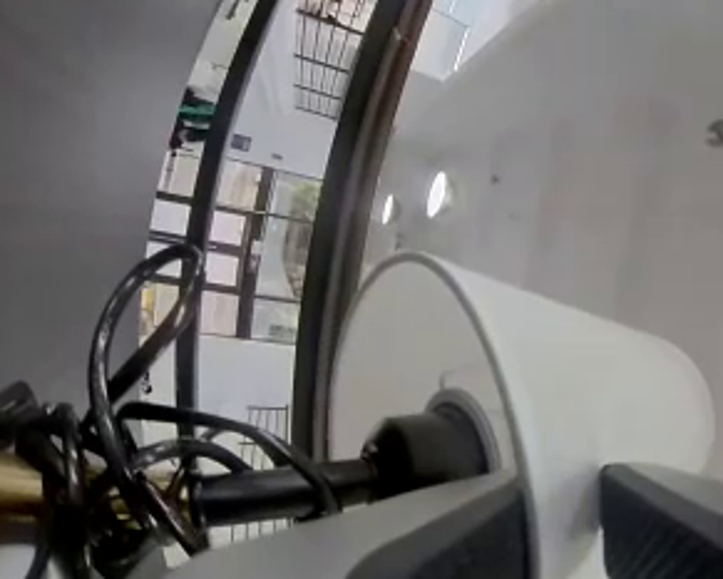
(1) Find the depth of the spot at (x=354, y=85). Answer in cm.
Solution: Around 56.2cm
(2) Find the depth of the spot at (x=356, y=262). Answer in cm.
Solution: Around 59.3cm
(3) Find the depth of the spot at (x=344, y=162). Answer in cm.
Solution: Around 56.5cm
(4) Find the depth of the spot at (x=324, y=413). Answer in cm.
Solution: Around 59.7cm
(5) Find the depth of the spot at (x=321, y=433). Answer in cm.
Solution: Around 59.6cm
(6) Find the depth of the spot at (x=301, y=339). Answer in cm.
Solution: Around 59.7cm
